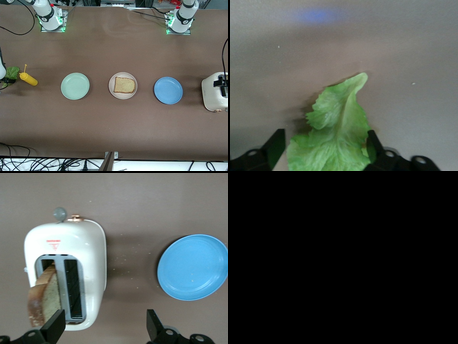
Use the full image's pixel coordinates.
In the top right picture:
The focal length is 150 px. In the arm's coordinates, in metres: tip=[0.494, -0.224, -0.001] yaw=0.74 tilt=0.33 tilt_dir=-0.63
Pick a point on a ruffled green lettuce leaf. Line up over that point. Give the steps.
Ruffled green lettuce leaf: at (336, 132)
Going straight down, the gripper lands at: (327, 133)
Gap right in the image ≈ 0.010 m
Gap up in the image ≈ 0.009 m
Image right, in the arm's axes = (cos(yaw), sin(yaw)) = (cos(0.74), sin(0.74)) = (0.738, 0.674)
Image up, in the arm's axes = (-sin(yaw), cos(yaw)) = (-0.674, 0.738)
Move = gap right × image right + gap up × image up = 0.010 × (0.738, 0.674) + 0.009 × (-0.674, 0.738) = (0.001, 0.013) m
New position = tip + move = (0.494, -0.224) + (0.001, 0.013) = (0.495, -0.211) m
Length of the move = √(0.001² + 0.013²) = 0.013 m
Lined up to begin with (within 0.02 m)? 0.013 < 0.02, so yes
